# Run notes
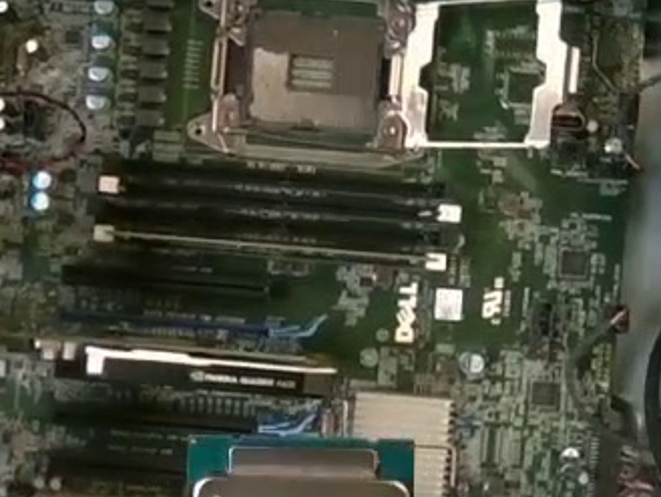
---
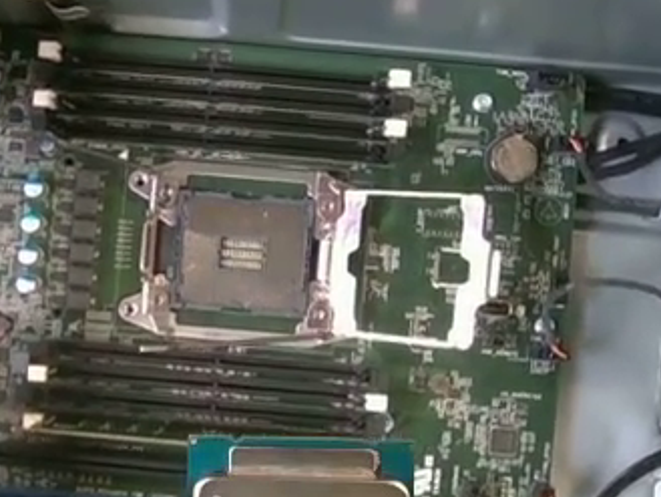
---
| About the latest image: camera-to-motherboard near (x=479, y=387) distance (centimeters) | 36 |
